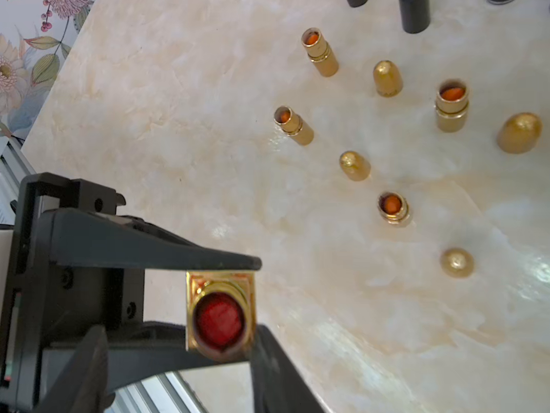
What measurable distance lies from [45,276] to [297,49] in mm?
322

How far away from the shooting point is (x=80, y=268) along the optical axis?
0.129m

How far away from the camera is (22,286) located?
0.387ft

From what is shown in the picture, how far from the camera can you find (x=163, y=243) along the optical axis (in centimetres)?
12.0

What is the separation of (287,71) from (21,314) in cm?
31.8

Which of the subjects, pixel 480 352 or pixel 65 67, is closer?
pixel 480 352

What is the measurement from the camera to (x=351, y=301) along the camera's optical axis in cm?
31.6

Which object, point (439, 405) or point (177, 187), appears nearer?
point (439, 405)

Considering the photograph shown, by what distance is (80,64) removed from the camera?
49.9 centimetres

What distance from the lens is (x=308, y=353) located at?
1.057 feet

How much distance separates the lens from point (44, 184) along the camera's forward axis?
12.6 centimetres

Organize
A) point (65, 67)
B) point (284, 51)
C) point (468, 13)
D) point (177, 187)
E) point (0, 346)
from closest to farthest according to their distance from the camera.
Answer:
point (0, 346) < point (468, 13) < point (284, 51) < point (177, 187) < point (65, 67)

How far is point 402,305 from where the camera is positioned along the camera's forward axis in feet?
1.001

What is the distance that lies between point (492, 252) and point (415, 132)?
0.305 feet

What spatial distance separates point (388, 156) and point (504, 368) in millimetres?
146

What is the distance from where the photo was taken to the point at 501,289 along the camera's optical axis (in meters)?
0.288

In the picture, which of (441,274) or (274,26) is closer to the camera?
(441,274)

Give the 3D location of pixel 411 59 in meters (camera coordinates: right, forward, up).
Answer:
(0.112, 0.324, 0.119)

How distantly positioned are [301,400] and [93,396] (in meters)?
0.047

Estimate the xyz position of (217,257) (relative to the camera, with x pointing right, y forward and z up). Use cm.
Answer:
(-2.1, 12.5, -1.6)

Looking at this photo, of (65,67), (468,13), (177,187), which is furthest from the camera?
(65,67)

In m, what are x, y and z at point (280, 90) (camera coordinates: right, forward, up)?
(0.004, 0.363, 0.113)

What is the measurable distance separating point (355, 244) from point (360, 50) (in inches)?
6.53
